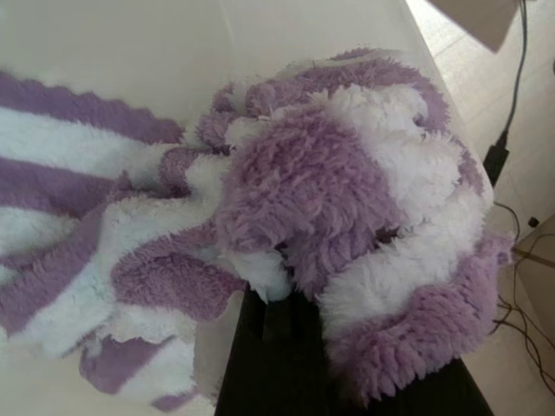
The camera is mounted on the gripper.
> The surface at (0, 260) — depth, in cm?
23.4 centimeters
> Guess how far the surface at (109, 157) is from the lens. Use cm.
24.0 centimeters
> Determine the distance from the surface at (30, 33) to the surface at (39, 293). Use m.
0.123 meters
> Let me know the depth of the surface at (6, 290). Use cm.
22.9 centimeters
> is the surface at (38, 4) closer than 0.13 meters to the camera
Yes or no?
No
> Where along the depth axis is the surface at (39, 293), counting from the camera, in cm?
22.1 centimeters
